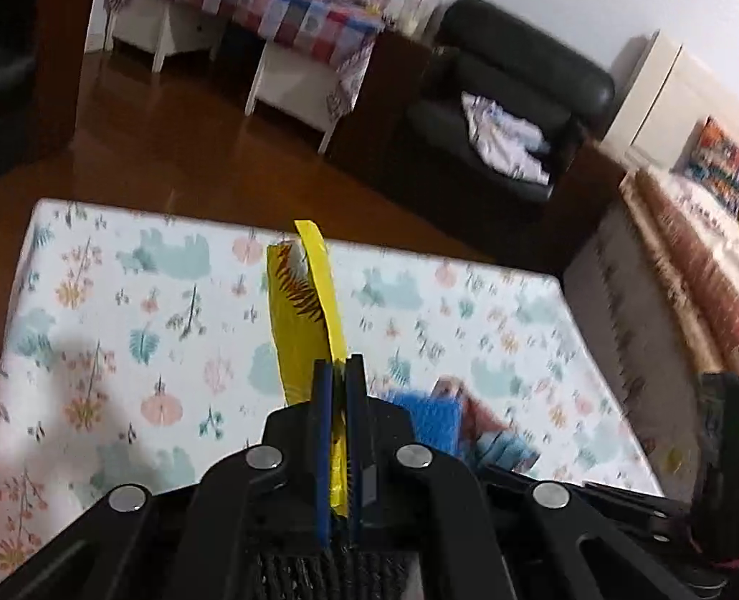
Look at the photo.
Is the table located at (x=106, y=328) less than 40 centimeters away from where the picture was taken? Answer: yep
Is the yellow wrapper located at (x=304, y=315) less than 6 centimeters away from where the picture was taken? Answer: nope
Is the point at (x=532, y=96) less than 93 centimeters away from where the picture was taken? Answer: nope
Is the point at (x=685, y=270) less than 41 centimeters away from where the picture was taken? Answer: nope
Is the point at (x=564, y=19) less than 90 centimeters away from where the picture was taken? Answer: nope
